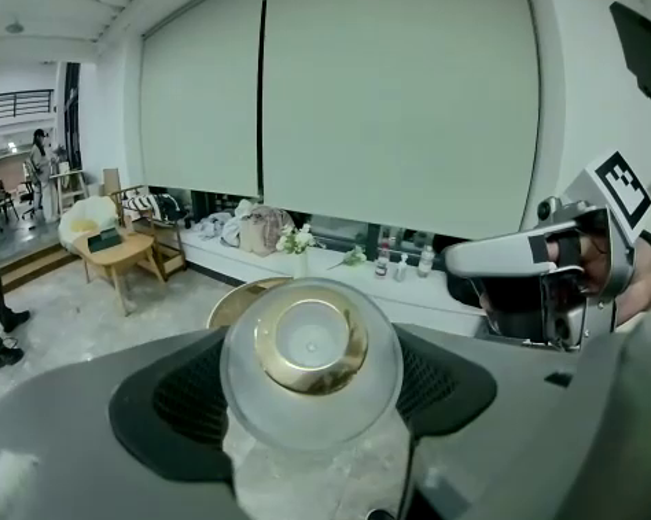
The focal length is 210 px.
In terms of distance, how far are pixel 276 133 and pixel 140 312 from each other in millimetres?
1723

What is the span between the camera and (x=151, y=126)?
1.522 m

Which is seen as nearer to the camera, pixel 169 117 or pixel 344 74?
pixel 344 74

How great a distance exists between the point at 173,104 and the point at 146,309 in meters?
1.874

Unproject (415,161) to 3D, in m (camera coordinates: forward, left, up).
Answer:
(1.069, -0.531, 0.558)

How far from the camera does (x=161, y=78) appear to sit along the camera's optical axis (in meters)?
1.236

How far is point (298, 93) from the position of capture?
1.064 meters

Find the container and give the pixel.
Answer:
[309,353]

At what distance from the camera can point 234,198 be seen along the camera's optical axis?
216.4 centimetres

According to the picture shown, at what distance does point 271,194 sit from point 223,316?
3.076 ft

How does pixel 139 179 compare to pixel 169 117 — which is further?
pixel 139 179

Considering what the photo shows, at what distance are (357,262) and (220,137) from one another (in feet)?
4.724

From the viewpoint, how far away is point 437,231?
1210mm

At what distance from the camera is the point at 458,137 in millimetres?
938

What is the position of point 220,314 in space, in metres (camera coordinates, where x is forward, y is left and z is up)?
(0.880, 0.472, -0.261)

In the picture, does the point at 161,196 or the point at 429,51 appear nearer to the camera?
the point at 429,51

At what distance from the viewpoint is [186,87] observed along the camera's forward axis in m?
1.219

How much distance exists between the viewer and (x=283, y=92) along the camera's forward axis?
108.0 centimetres
